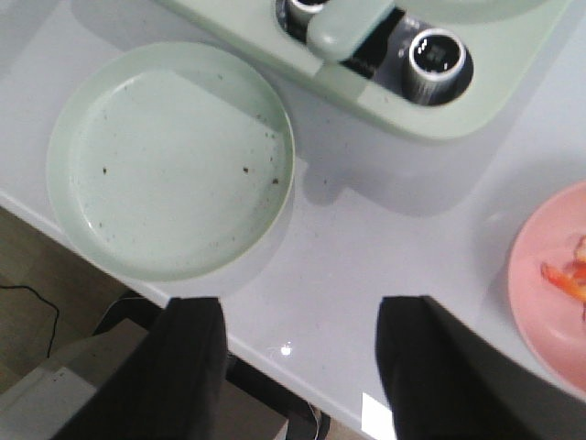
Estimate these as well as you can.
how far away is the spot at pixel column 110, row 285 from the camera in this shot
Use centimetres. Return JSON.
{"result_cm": 116.7}
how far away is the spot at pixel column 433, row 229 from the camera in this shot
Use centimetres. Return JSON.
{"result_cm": 32.9}
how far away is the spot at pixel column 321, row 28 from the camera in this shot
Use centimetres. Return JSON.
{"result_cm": 25.1}
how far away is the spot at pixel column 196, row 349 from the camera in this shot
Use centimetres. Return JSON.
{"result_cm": 8.9}
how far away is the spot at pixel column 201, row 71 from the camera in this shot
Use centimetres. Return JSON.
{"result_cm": 35.5}
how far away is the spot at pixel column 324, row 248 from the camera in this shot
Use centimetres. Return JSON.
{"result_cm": 33.4}
